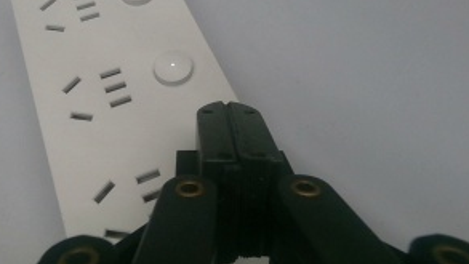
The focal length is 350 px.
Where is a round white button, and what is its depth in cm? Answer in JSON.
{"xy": [173, 64], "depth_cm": 12.9}
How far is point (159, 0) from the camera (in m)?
0.146
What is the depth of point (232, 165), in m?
0.074
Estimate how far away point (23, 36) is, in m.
0.136
